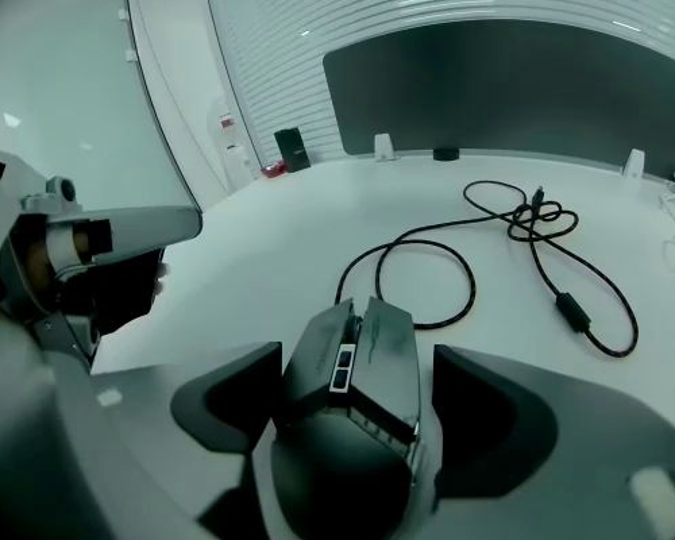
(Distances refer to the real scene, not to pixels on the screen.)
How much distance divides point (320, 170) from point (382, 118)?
7.47 inches

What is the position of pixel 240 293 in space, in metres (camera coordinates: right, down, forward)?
(-0.095, 0.024, 0.193)

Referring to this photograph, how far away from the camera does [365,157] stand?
44.1cm

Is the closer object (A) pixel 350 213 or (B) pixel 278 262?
(B) pixel 278 262

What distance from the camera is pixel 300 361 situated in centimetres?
9.8

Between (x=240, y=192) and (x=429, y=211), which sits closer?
(x=429, y=211)

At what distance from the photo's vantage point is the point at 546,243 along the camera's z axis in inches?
4.88

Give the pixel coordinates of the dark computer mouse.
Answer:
[347,429]

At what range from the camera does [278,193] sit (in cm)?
40.6

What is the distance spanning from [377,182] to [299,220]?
0.143 metres

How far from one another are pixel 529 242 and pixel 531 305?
0.066m

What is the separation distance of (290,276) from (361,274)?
0.068m

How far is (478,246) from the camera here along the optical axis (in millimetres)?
150

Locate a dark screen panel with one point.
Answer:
[520, 77]

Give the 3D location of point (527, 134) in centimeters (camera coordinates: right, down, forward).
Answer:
(33.1, -23.3, 22.2)

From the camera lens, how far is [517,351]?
86mm

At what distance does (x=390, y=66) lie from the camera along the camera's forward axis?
262 millimetres

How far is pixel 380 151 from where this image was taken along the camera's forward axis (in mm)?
391
